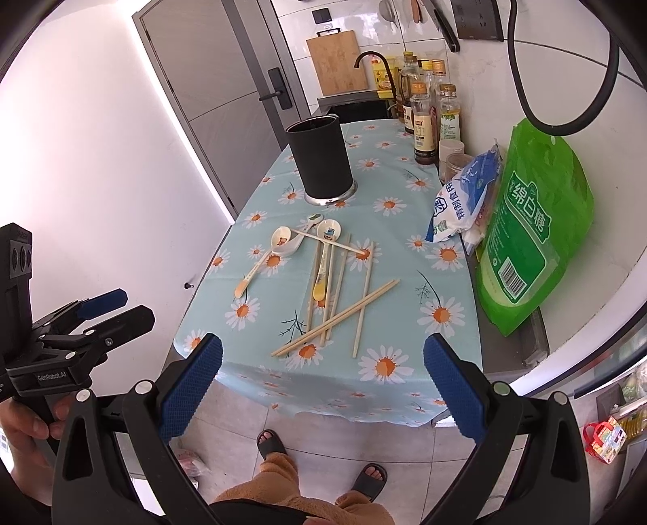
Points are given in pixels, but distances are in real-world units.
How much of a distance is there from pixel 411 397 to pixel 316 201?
41.0cm

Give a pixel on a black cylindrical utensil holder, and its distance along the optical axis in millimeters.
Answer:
[320, 160], 437 millimeters

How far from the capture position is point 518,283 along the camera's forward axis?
20.2 cm

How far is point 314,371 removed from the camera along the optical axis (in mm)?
287

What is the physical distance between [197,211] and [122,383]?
1386mm

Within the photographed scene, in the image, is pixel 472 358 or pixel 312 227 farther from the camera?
pixel 312 227

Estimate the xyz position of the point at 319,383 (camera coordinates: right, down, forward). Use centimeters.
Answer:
(-0.2, 15.1, 29.9)

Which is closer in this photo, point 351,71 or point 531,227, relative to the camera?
point 531,227

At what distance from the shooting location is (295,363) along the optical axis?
30.0cm

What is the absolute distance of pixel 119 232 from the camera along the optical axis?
112.1cm

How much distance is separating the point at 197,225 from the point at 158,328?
83.3 centimetres

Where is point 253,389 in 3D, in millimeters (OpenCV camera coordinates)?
(-118, 215, 388)

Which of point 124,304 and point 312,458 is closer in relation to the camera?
point 124,304

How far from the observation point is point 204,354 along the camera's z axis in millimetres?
90

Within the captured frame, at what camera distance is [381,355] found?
27.8 centimetres

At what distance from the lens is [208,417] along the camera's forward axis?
1.113 metres

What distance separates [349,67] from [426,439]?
1.835 metres

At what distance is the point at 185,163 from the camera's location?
1.539m
